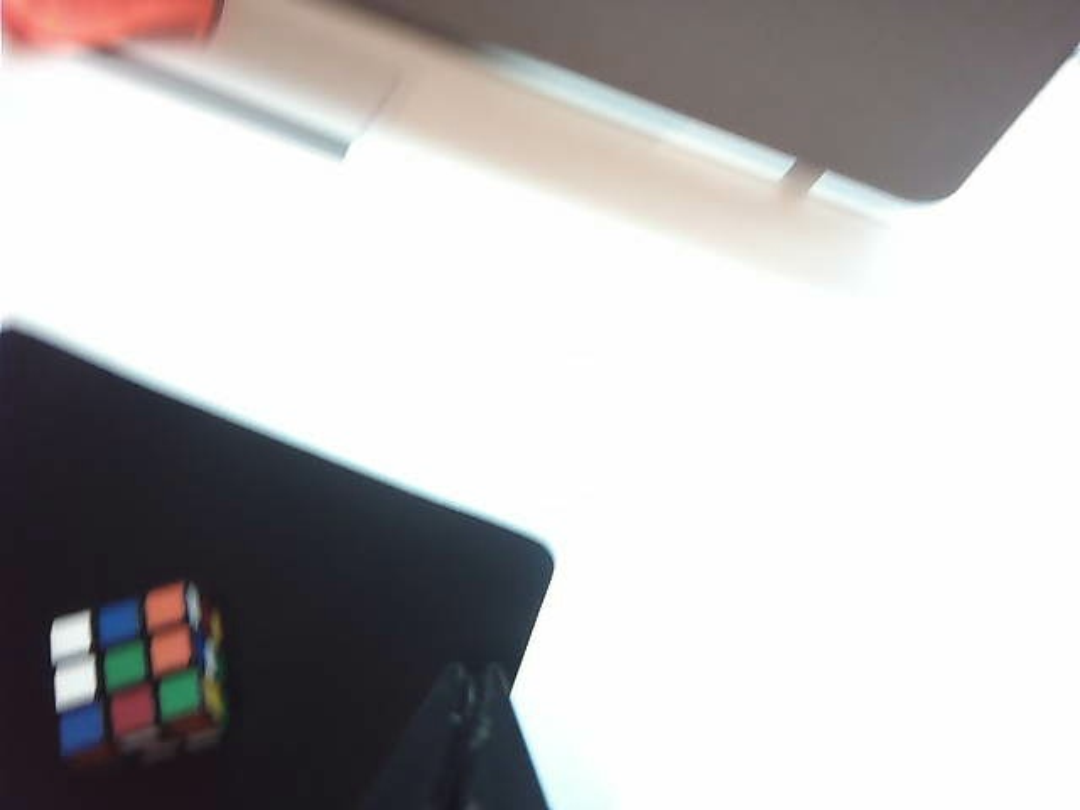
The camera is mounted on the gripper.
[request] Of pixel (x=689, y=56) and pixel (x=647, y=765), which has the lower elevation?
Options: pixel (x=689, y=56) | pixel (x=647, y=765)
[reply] pixel (x=647, y=765)
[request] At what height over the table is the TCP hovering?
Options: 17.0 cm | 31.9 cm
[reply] 31.9 cm
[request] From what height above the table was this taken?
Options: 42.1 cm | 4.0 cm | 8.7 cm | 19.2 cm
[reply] 42.1 cm
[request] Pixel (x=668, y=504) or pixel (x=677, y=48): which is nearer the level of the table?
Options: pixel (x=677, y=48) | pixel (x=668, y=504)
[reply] pixel (x=668, y=504)
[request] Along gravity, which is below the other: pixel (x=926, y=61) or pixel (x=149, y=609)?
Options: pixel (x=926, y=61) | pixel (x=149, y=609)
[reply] pixel (x=149, y=609)
